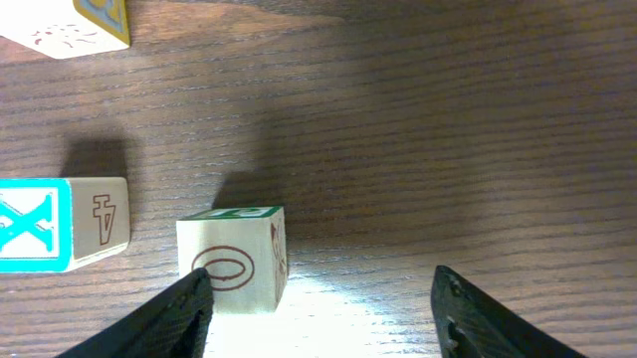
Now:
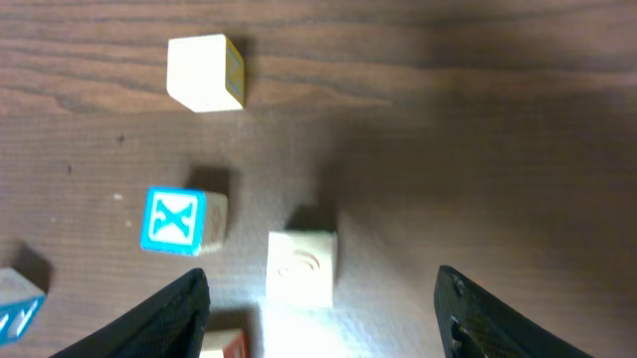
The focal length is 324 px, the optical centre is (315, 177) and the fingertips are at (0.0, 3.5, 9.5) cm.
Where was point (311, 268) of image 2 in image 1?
[242, 269]
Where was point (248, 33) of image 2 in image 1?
out of view
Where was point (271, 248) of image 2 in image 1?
[180, 245]
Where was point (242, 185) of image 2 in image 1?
[144, 158]
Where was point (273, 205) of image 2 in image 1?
[190, 181]
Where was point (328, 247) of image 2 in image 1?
[265, 232]
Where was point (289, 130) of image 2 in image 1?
[199, 73]
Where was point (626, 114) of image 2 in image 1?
out of view
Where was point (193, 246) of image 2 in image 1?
[61, 258]
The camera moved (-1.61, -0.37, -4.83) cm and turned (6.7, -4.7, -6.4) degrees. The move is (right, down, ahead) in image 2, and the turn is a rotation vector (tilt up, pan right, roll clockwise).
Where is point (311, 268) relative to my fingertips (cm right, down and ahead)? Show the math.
Match in image 1: (242, 269)
Lens distortion: small
Without the rotation = (242, 269) rotated by (-6.7, 4.7, 6.4) degrees = (255, 302)
Shift in x = 255 - 311 = -56 px
Pixels from centre = 255 - 315 = -60 px
Depth = (focal length * move right - pixels from centre * move ahead) / shift = (324 * (-1.61) - (-60) * (-4.83)) / (-56) = (-521.64 - 289.8) / (-56) = -811.44 / (-56) = 14.5 cm
Right of the camera = (x - centre x) * depth / focal length = (311 - 315) * 14.5 / 324 = -0.2 cm
Down from the camera = (y - centre y) * depth / focal length = (268 - 177) * 14.5 / 324 = 4.1 cm
From the fingertips = (right, down, depth) - fingertips = (-0.2, 4.1, 14.5) - (0.0, 3.5, 9.5) = (-0.2, 0.6, 5.0) cm
Would closing now pinch that exact spot? no
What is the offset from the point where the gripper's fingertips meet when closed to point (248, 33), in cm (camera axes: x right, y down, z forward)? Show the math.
Match in image 1: out of view, so can't triangulate
Depth by eye: about 19.4 cm
Right of the camera = (x - centre x) * depth / focal length = (248 - 315) * 19.4 / 324 = -4.0 cm
Down from the camera = (y - centre y) * depth / focal length = (33 - 177) * 19.4 / 324 = -8.6 cm
From the fingertips = (right, down, depth) - fingertips = (-4.0, -8.6, 19.4) - (0.0, 3.5, 9.5) = (-4.0, -12.1, 9.9) cm
Would closing now pinch that exact spot? no
